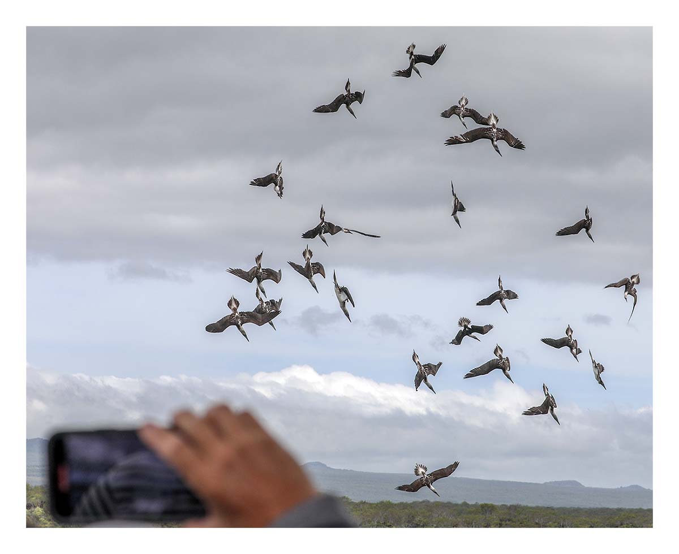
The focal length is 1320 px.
What is the depth value of the smartphone @ (113,481)?
A) 170.3 cm
B) 100.2 cm
Answer: B
How long would a straight line from the smartphone @ (113,481) to the point at (152,466) be?
A) 5.4 cm
B) 3.7 cm
Answer: B
Guess how far the point at (63,448) is from the lens.
A) 102.0 cm
B) 67.4 cm
Answer: A
From where this photo was taken, how far away is the point at (152,466)?
A) 98.7 cm
B) 208.2 cm
C) 926.6 cm
D) 439.2 cm
Answer: A
